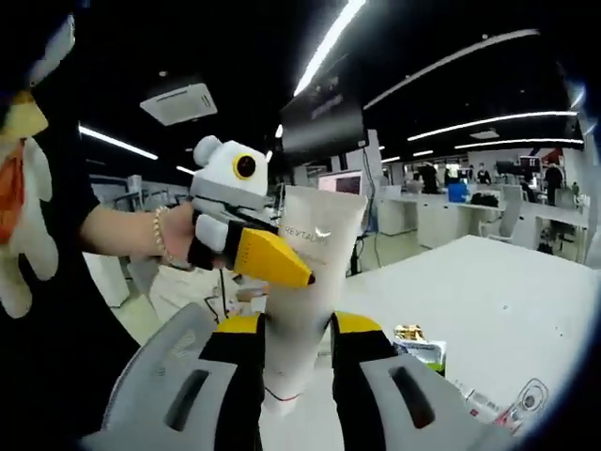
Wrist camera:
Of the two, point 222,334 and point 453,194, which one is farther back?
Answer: point 453,194
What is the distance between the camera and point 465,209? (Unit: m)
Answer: 1.91
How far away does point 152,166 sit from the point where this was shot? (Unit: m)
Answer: 4.51
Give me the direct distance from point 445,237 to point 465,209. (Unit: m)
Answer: 0.49
